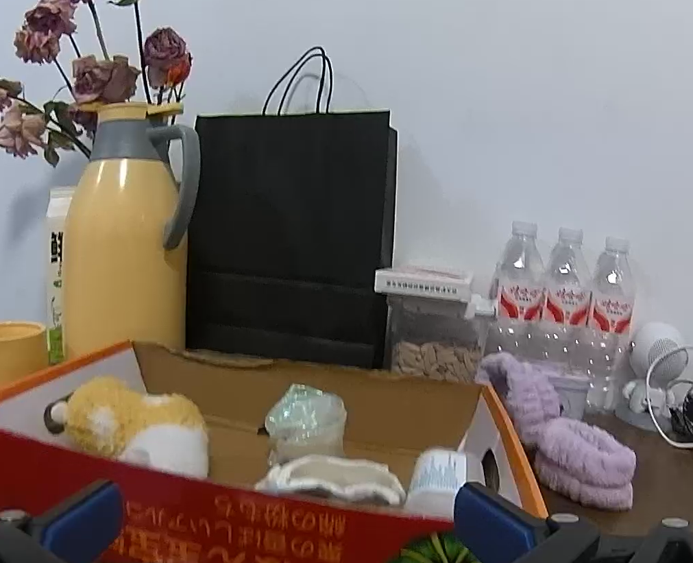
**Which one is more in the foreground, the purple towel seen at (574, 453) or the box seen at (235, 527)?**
the box

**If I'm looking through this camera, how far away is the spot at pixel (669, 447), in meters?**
0.486 m

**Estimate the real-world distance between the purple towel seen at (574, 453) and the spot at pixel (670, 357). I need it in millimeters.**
298 mm

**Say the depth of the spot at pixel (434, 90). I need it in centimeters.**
64.7 cm

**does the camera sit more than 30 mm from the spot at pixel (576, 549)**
yes

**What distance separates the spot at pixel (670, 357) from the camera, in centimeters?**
53.7 cm

